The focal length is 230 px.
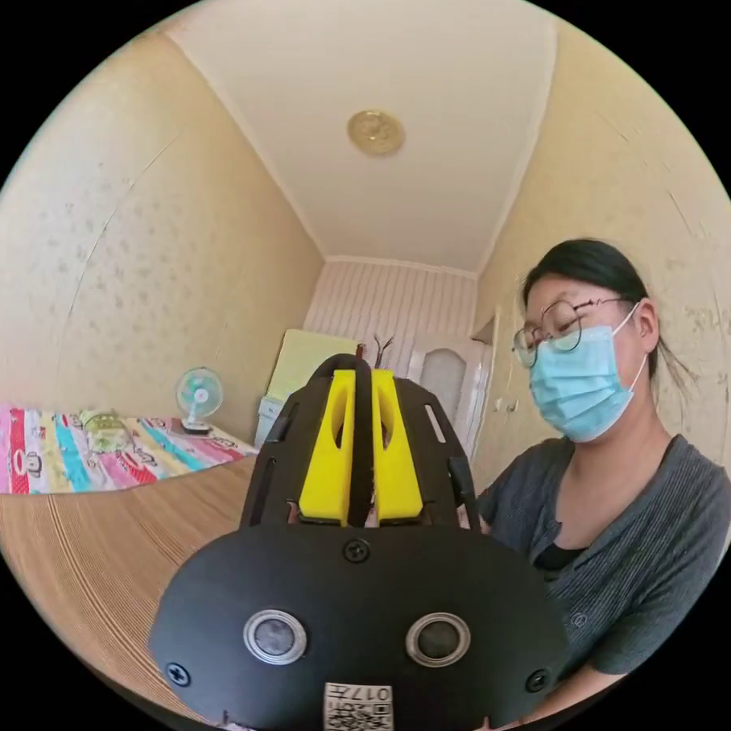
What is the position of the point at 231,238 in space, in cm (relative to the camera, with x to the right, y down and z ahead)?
(-123.1, -117.4, 169.7)

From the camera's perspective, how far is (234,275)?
185.9cm

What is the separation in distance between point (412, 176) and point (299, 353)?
7.517ft

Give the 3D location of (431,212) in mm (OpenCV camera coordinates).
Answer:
(725, -1693, 2117)

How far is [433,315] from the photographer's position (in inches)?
113.66

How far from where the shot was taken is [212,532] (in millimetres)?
597

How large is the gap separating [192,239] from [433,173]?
2167mm

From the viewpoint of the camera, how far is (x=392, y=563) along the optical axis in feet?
0.135

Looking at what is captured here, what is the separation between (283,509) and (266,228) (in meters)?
2.724

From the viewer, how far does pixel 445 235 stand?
7.918 feet

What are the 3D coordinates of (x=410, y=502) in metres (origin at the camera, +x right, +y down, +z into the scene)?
(0.014, 0.042, 0.061)

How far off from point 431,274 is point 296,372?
2271 mm

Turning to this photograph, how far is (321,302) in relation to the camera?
3162mm

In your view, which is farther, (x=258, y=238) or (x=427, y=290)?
(x=427, y=290)

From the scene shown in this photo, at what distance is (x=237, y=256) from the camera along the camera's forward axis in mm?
1819

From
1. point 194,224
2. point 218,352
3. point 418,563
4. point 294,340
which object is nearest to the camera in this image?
point 418,563

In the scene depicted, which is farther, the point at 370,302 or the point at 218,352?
the point at 370,302

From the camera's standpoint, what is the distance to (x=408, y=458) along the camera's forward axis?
74 millimetres

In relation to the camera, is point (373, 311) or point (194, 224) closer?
point (194, 224)

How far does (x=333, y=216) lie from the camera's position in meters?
2.494

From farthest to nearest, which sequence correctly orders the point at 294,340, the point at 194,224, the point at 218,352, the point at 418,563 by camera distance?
1. the point at 294,340
2. the point at 218,352
3. the point at 194,224
4. the point at 418,563

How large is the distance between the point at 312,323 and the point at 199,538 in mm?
2841

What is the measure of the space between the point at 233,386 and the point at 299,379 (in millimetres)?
759
